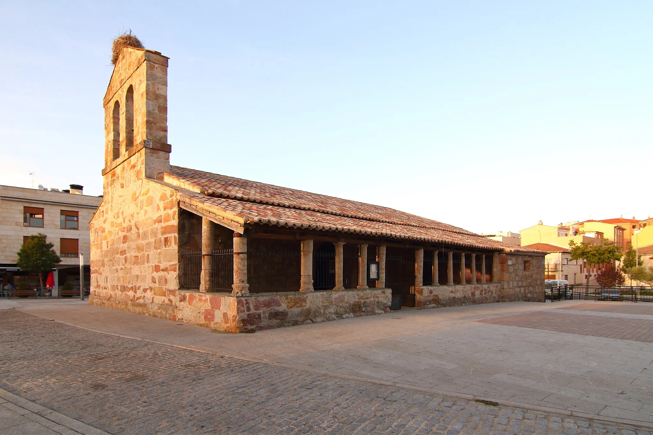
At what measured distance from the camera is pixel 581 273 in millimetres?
50781

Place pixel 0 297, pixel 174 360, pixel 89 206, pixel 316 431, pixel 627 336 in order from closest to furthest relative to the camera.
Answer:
1. pixel 316 431
2. pixel 174 360
3. pixel 627 336
4. pixel 0 297
5. pixel 89 206

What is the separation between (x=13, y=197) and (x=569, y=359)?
31299mm

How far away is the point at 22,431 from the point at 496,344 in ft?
22.2

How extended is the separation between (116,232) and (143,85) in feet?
16.2

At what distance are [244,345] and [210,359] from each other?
104cm

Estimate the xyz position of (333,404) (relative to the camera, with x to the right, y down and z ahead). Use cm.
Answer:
(7, 186, 420)

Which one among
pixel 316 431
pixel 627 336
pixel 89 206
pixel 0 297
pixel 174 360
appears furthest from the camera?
pixel 89 206

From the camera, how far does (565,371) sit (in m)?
5.62

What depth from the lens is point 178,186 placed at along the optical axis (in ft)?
37.0

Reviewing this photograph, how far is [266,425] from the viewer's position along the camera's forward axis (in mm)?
3670

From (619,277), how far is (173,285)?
34.8 meters

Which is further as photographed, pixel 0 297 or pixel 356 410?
pixel 0 297

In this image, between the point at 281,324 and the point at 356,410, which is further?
the point at 281,324

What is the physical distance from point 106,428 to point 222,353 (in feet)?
9.28

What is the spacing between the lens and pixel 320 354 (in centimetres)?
645

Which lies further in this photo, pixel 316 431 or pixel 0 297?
pixel 0 297

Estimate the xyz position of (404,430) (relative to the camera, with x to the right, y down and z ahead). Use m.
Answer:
(0.66, 1.80, 3.57)

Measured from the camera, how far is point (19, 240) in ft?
88.8

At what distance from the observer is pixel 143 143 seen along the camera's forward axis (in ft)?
38.4

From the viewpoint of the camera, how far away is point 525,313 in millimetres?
12797

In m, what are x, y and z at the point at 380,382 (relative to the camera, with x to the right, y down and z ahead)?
(0.64, 1.94, 4.96)

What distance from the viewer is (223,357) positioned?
6.18 m
